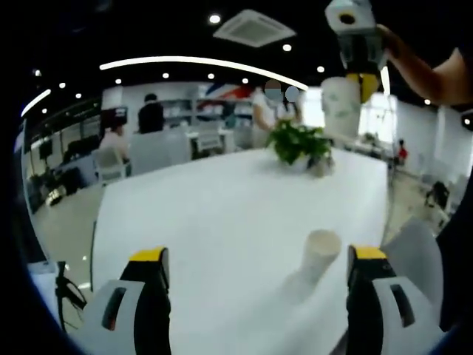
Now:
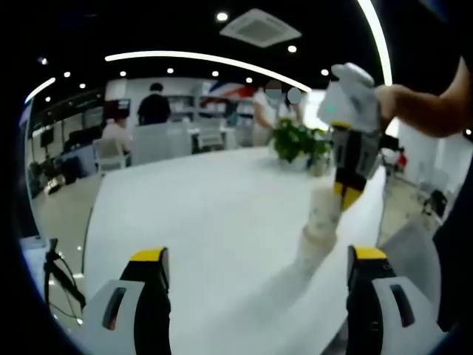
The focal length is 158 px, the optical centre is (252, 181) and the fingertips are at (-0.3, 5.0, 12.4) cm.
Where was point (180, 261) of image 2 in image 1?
[183, 267]
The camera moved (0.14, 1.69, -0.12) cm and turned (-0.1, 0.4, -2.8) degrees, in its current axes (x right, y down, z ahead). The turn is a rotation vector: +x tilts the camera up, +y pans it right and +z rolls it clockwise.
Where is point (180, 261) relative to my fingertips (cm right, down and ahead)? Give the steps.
In image 1: (183, 267)
Lens distortion: too large to triangulate
Estimated depth ≈ 29.3 cm
Right of the camera ≈ -16.0 cm
Down from the camera ≈ 17.7 cm
Offset = (right, down, depth) − fingertips = (-16.0, 17.7, 29.3) − (-0.3, 5.0, 12.4) = (-15.7, 12.7, 16.9) cm
Between the fingers? no
